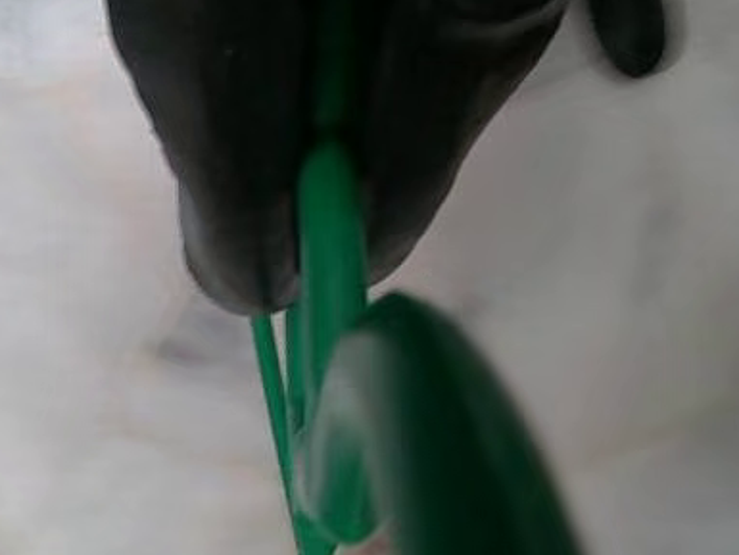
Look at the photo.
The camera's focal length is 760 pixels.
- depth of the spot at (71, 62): 608 millimetres.
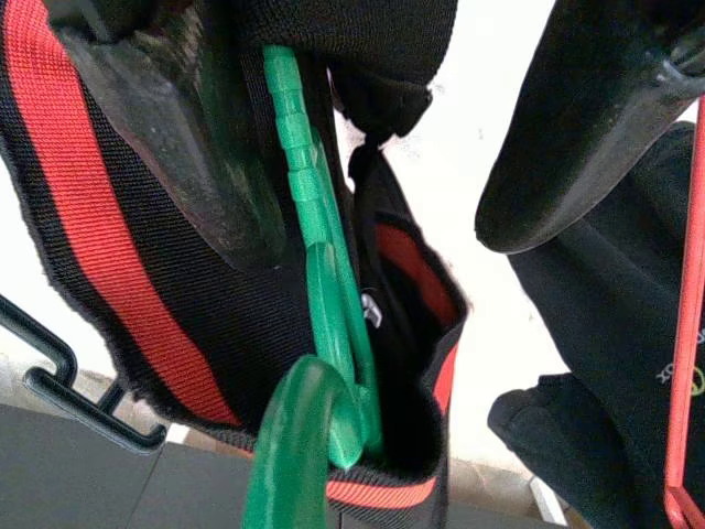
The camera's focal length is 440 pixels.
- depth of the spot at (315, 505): 51 millimetres.
